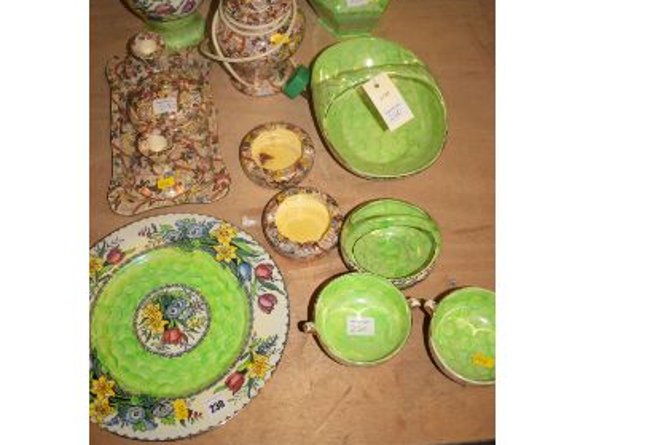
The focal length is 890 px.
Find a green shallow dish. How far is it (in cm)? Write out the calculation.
Position in the image: (180, 326)
Edge pixels: (142, 439), (217, 219)
Size in pixels = sqrt((217 - 142)**2 + (439 - 219)**2) = 232 px
Physical size ~ 32.1 cm
Distance = focal length * physical size / size in pixels = 890 * 32.1 / 232 = 123.1 cm
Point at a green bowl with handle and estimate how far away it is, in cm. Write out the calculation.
Position in the image: (364, 120)
Edge pixels: (330, 47), (423, 169)
Size in pixels = sqrt((423 - 330)**2 + (169 - 47)**2) = 153 px
Physical size ~ 23.6 cm
Distance = focal length * physical size / size in pixels = 890 * 23.6 / 153 = 137.3 cm
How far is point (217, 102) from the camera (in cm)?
144.2
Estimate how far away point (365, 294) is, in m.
1.247
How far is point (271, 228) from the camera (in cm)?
127.8
